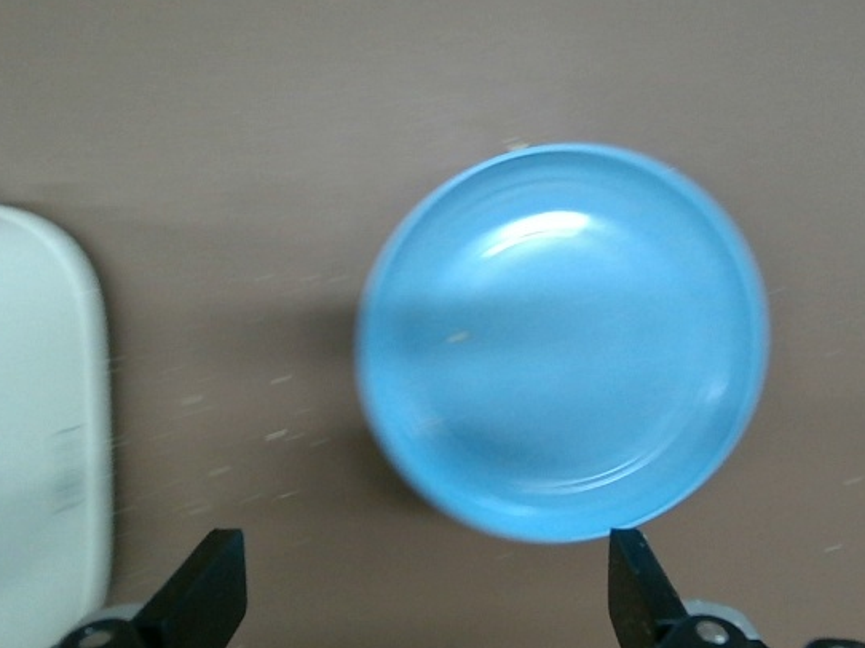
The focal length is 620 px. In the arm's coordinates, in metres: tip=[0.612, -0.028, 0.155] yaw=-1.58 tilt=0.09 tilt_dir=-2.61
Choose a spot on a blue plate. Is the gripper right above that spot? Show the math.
Blue plate: pixel (564, 329)
Where the gripper would land: (434, 379)
Error right in the picture ≈ 0.068 m
Error up in the picture ≈ 0.024 m
Picture right, in the arm's axes = (cos(yaw), sin(yaw)) = (cos(-1.58), sin(-1.58)) = (-0.009, -1.000)
Picture up, in the arm's axes = (-sin(yaw), cos(yaw)) = (1.000, -0.009)
Move = error right * picture right + error up * picture up = 0.068 * (-0.009, -1.000) + 0.024 * (1.000, -0.009) = (0.023, -0.068) m
Target = tip + move = (0.612, -0.028) + (0.023, -0.068) = (0.635, -0.096) m
Distance to move = sqrt(0.023^2 + (-0.068)^2) = 0.072 m
Lined up (within 0.02 m)? 0.072 >= 0.02, so no
